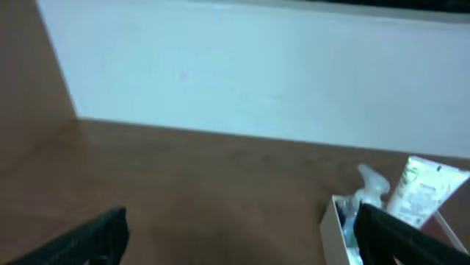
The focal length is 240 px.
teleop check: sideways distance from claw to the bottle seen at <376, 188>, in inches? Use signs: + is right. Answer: 8.5
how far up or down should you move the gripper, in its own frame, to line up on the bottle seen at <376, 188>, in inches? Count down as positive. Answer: 6.5
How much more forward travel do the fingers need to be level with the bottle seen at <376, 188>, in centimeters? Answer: 22.3
